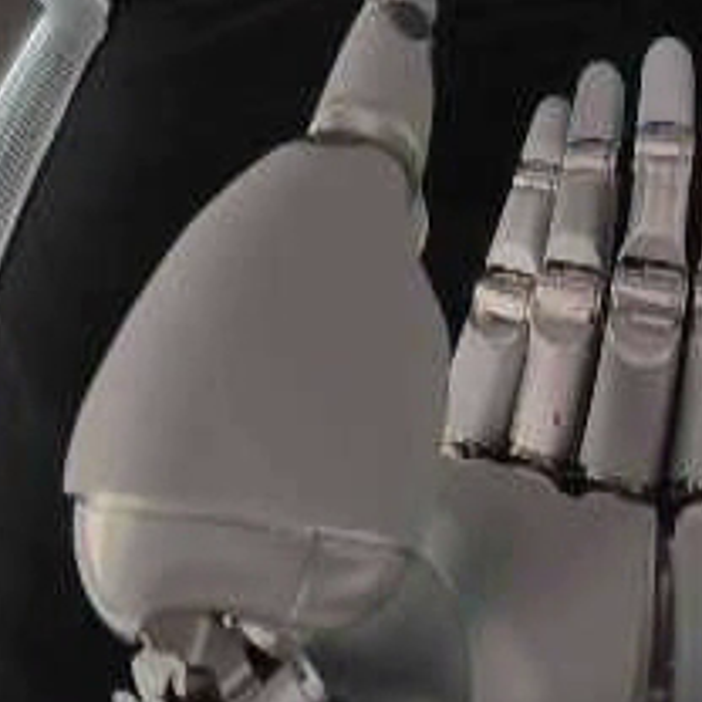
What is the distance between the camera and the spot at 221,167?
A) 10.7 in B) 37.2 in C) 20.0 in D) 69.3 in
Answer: B
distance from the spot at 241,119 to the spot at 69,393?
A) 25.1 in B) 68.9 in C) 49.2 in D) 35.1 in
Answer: A
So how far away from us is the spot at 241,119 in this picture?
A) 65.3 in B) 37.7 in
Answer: B
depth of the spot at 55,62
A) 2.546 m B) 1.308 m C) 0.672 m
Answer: B
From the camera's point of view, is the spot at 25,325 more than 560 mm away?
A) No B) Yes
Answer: B
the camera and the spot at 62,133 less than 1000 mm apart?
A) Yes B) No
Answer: B
